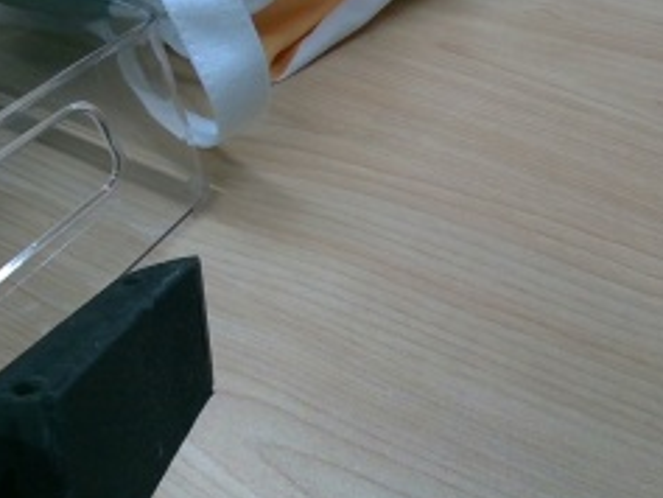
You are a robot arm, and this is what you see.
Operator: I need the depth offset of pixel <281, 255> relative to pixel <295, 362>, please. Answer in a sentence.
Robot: The range offset of pixel <281, 255> beyond pixel <295, 362> is 0.031 m.
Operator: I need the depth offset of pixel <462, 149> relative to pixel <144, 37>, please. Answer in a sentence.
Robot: The range offset of pixel <462, 149> beyond pixel <144, 37> is 0.052 m.
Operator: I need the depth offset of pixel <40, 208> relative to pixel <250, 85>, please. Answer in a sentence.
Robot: The range offset of pixel <40, 208> beyond pixel <250, 85> is 0.043 m.
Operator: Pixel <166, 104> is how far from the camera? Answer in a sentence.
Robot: The distance from the camera to pixel <166, 104> is 0.232 m.
